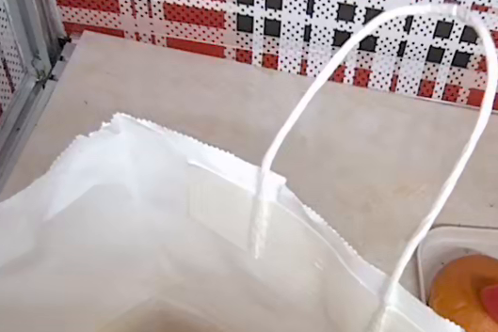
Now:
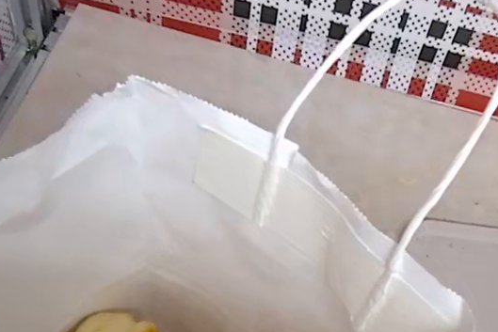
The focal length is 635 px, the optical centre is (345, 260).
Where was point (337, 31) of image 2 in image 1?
[340, 39]
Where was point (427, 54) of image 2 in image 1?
[435, 54]
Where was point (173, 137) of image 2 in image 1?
[162, 175]
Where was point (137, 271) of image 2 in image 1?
[143, 304]
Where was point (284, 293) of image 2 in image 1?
[288, 321]
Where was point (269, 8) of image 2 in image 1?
[272, 21]
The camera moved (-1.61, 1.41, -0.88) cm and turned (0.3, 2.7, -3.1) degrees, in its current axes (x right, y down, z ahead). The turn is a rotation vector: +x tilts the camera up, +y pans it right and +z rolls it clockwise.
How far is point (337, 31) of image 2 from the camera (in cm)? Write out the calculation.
Same point in image 1: (340, 39)
Lens distortion: small, but non-square pixels can throw off triangulation
Depth by eye ~ 72.8 cm
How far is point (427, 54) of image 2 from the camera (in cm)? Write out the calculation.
Same point in image 1: (435, 54)
Lens distortion: small, but non-square pixels can throw off triangulation
Depth by eye ~ 74.3 cm
